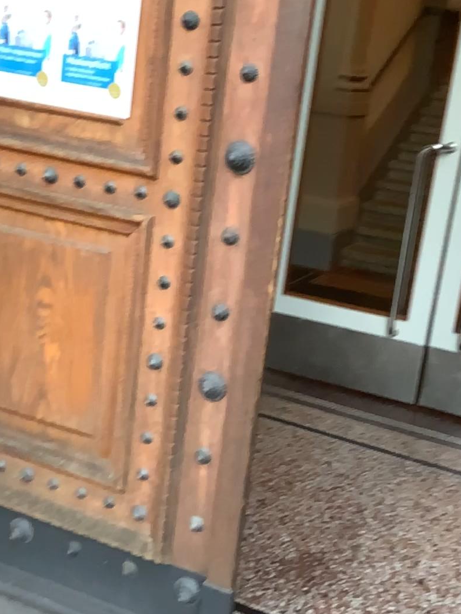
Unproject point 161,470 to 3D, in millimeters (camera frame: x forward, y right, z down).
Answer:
(2406, -177, 418)

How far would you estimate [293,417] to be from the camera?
4.26m

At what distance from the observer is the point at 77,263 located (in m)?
2.43

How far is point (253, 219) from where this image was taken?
2.16 metres

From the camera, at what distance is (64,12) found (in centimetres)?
230

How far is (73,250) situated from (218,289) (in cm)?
43

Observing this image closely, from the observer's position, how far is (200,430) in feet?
7.68

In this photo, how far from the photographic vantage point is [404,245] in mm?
4477

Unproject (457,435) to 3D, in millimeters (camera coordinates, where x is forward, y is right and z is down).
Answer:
(4291, 1021, 579)

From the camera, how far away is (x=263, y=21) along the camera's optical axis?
2.05 meters

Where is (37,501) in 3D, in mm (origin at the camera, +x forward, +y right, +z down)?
(2598, -533, 538)

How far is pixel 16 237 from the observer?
8.19 feet

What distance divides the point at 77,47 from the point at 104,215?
418 millimetres

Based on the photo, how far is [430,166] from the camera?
4.31 metres
